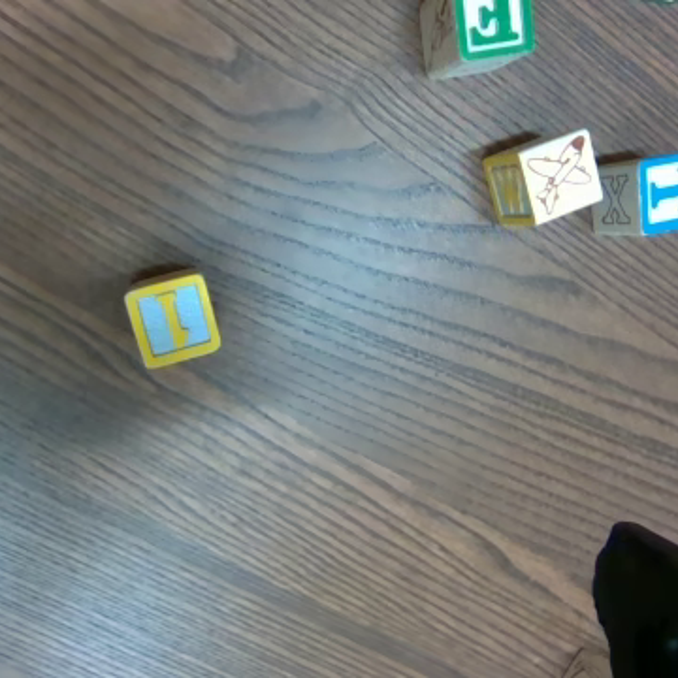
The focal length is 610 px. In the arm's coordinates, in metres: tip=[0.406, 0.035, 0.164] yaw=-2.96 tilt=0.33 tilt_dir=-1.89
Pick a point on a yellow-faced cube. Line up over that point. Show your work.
Yellow-faced cube: pixel (168, 307)
Where the gripper would land: (203, 354)
Error right in the image: about -0.015 m
Error up in the image: about 0.024 m
Image right, in the arm's axes = (cos(yaw), sin(yaw)) = (cos(-2.96), sin(-2.96)) = (-0.984, -0.181)
Image up, in the arm's axes = (-sin(yaw), cos(yaw)) = (0.181, -0.984)
Move = error right * image right + error up * image up = -0.015 * (-0.984, -0.181) + 0.024 * (0.181, -0.984) = (0.019, -0.021) m
Goal = tip + move = (0.406, 0.035) + (0.019, -0.021) = (0.425, 0.014) m
Length of the move = sqrt(0.019^2 + (-0.021)^2) = 0.028 m
Lined up before the move (within 0.02 m)? 0.028 >= 0.02, so no
